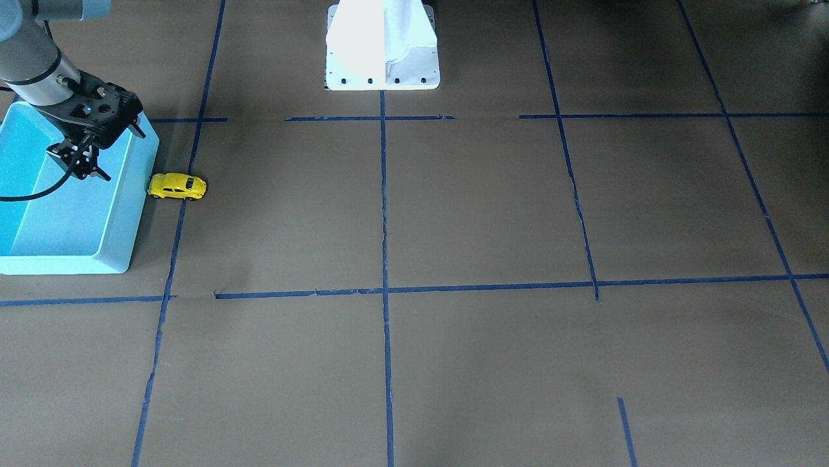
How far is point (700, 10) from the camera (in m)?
1.19
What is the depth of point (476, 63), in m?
1.07
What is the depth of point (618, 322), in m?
0.83
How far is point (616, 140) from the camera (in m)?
1.00
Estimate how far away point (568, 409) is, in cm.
76.1
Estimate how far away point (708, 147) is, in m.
1.01
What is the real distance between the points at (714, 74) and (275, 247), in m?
1.11
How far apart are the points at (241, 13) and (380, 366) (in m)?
0.92
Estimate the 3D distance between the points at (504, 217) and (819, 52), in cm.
97.4
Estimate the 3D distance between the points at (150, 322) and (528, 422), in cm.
67.9
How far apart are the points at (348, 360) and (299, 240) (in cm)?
24.9
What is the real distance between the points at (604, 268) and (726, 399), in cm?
29.5
